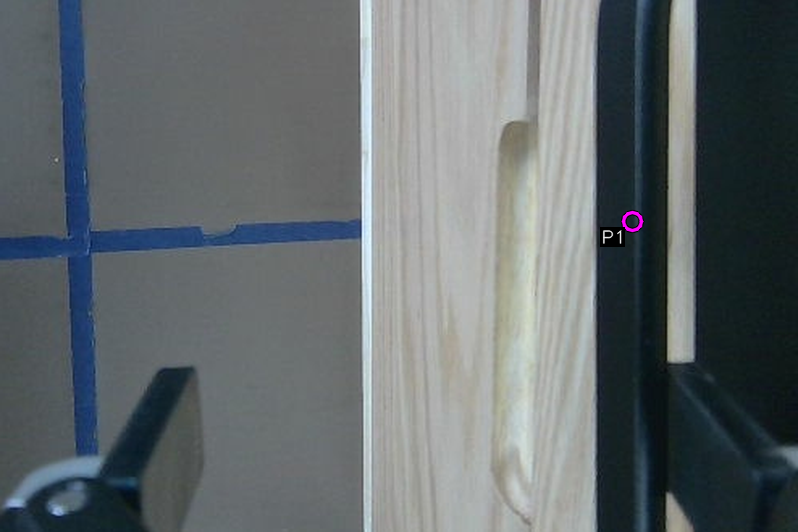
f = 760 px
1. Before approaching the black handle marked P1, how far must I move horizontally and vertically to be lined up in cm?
3.6 to the right, then 3.9 up
